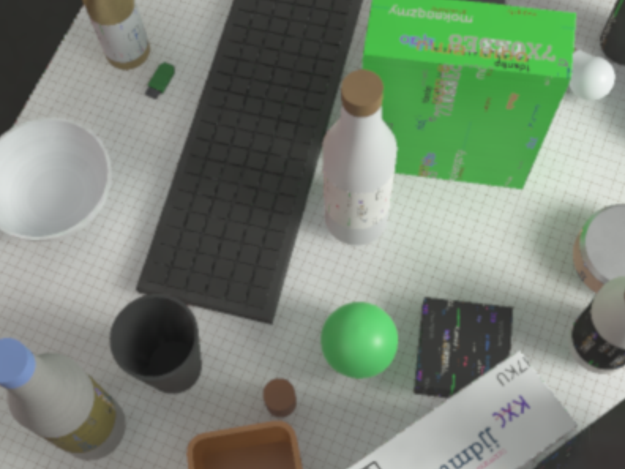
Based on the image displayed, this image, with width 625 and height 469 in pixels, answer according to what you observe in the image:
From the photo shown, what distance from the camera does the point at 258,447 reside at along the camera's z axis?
31.41 inches

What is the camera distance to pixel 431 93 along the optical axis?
755 millimetres

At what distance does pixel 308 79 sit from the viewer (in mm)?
920

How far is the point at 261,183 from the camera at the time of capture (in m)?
0.88

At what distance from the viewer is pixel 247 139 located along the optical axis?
0.90 m

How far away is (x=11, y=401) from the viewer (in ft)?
2.15

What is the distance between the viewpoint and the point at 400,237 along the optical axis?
87.2 centimetres

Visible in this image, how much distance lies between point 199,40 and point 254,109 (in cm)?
11.2

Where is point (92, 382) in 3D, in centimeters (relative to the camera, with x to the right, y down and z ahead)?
(-17.0, 11.5, 71.0)

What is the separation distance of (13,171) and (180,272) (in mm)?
201

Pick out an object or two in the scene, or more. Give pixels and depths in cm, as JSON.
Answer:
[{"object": "box", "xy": [442, 463], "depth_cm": 59.6}, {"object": "bottle", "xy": [359, 163], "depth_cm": 72.8}]

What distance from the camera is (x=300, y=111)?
0.91m

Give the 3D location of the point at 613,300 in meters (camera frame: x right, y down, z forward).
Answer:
(0.233, 0.052, 0.726)
